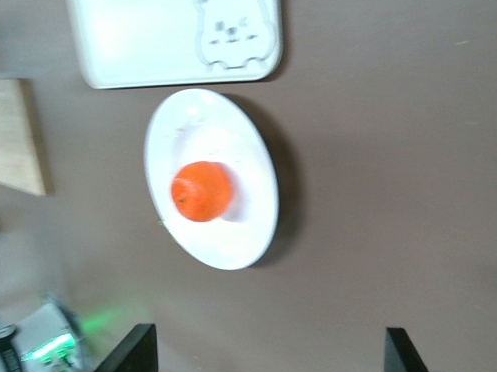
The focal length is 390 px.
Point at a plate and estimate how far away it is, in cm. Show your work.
Pixel: (198, 125)
Edges: (177, 93), (246, 266)
Apparent span = sqrt((246 - 177)^2 + (266 - 93)^2) = 186 px
True span: about 22.3 cm
Distance from the camera = focal length * true span / apparent span = 390 * 22.3 / 186 = 46.8 cm
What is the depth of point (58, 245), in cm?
87.8
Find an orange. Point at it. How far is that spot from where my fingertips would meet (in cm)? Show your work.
Where the fingertips would meet: at (274, 335), depth: about 16.4 cm
Orange: at (200, 187), depth: about 45.0 cm
Forward = object depth - fingertip depth = 45.0 - 16.4 = 28.6 cm
Right of the fingertips: about -10.4 cm
Down from the fingertips: about -6.8 cm
Distance = sqrt(forward^2 + right^2 + down^2) = sqrt(28.6^2 + (-10.4)^2 + (-6.8)^2) = 31.2 cm
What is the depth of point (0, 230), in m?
1.10
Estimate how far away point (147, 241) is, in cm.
65.0
